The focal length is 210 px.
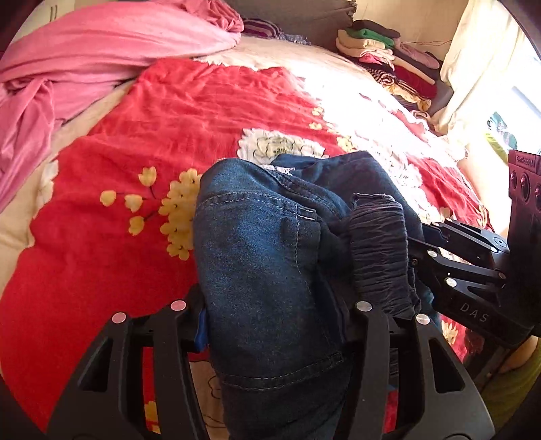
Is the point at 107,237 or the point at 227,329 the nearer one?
the point at 227,329

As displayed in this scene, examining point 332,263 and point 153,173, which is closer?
point 332,263

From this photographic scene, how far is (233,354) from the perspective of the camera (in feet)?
0.24

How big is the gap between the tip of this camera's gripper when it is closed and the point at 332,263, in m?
0.04

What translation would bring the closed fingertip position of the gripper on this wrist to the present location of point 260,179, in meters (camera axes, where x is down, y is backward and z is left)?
(-0.058, -0.002, 0.006)

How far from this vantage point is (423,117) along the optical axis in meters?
1.20

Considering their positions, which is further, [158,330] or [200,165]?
[200,165]

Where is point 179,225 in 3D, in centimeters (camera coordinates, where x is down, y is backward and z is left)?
(0.8, -15.7, 7.3)

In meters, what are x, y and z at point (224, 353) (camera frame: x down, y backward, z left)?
(0.059, -0.074, 0.020)

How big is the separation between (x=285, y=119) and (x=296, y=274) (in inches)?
10.14

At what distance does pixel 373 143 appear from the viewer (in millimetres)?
310

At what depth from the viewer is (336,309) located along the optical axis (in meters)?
0.08

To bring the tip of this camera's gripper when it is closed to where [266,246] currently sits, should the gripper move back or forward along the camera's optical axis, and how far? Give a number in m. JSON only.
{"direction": "back", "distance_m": 0.030}

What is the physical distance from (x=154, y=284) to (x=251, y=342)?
0.307 ft

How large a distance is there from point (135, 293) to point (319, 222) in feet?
0.45

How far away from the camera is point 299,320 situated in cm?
8.4

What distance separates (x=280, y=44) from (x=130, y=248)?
4.507 ft

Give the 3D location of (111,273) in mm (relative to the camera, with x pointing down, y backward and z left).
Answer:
(44, -122, 122)

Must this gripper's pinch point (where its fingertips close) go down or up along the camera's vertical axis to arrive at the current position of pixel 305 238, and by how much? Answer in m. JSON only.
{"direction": "up", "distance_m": 0.023}

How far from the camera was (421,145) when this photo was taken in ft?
1.28

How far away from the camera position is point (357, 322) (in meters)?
0.07

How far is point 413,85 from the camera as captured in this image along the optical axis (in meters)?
1.16

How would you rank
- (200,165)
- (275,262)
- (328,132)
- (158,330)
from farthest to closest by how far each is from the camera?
(328,132) → (200,165) → (275,262) → (158,330)

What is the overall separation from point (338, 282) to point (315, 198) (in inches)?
2.38

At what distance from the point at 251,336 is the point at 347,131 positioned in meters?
0.34

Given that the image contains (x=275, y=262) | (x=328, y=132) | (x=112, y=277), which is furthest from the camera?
(x=328, y=132)

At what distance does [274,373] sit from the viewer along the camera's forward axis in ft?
0.23
